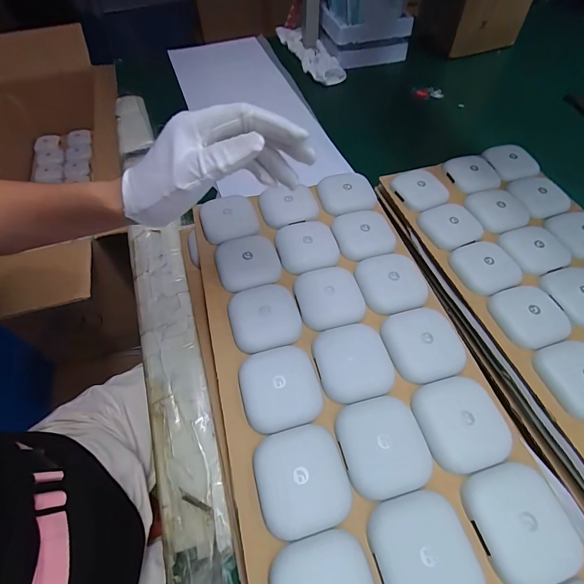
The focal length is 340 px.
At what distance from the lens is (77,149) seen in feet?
2.99

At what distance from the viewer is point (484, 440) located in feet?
0.83

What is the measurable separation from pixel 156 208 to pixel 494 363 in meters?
0.34

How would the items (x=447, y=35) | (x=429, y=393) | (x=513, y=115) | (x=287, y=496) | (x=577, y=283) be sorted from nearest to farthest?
(x=287, y=496) < (x=429, y=393) < (x=577, y=283) < (x=513, y=115) < (x=447, y=35)

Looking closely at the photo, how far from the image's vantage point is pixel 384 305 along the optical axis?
327 millimetres

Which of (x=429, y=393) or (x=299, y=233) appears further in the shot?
(x=299, y=233)

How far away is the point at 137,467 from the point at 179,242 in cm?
31.2

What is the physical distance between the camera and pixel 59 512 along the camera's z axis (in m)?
0.33

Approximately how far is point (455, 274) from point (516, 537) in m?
0.24

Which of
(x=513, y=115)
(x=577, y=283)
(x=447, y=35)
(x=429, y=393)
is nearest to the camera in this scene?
(x=429, y=393)

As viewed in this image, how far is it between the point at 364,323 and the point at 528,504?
6.72 inches

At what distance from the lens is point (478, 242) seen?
1.272 ft

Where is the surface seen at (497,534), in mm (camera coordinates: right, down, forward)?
(136, 161, 225)

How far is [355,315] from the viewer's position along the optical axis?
0.32 meters

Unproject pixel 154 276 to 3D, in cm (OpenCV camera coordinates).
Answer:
(-17.5, -2.0, 43.0)

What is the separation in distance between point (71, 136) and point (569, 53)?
4.169 ft

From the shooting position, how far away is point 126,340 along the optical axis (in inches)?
29.01

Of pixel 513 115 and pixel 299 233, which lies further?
pixel 513 115

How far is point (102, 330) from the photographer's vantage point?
70.5cm

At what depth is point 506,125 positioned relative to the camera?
0.72 m

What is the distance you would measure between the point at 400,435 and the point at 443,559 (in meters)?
0.08

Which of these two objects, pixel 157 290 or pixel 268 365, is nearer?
pixel 268 365

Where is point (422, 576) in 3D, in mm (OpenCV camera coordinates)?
(81, 176, 209)
